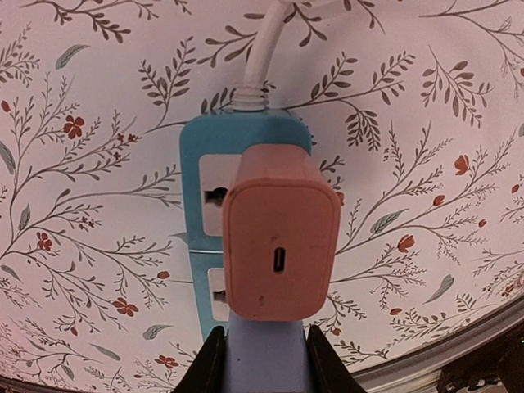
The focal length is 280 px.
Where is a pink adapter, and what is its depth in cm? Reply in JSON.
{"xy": [281, 205], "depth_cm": 6.1}
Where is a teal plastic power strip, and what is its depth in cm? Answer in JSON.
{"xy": [224, 133], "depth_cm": 9.7}
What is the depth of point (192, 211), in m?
0.108
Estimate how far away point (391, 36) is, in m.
0.109
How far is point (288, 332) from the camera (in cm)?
8.1
